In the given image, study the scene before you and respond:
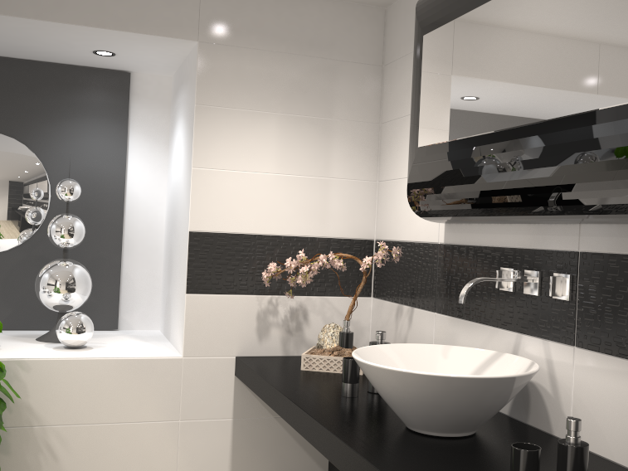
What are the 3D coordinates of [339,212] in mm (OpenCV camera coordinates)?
(122, -108, 3486)

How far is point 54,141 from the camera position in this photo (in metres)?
3.85

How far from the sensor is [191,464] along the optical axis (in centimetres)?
328

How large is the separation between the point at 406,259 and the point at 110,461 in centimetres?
154

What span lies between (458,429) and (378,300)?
55.1 inches

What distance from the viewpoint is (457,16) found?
235 cm

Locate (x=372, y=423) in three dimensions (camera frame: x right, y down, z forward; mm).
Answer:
(181, 576, 2255)

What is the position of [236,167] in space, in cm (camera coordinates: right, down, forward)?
(-35, -31, 332)

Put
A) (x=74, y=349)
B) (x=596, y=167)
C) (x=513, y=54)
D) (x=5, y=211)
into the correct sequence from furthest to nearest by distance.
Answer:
(x=5, y=211), (x=74, y=349), (x=513, y=54), (x=596, y=167)

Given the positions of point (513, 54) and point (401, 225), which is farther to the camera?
point (401, 225)

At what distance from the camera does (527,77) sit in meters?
1.96

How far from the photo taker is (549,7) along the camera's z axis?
6.18ft

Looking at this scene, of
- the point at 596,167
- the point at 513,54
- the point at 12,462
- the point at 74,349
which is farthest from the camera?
the point at 74,349

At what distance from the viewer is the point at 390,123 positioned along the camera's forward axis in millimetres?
3439

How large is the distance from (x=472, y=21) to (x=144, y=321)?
2544 millimetres

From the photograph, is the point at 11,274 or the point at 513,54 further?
the point at 11,274

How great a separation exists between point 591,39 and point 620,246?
58 centimetres

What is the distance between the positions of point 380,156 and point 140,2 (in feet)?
4.21

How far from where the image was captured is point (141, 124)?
402 centimetres

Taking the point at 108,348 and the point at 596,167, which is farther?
the point at 108,348

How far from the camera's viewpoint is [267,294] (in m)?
3.38

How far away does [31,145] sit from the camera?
12.5ft

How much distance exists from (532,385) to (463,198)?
630 mm
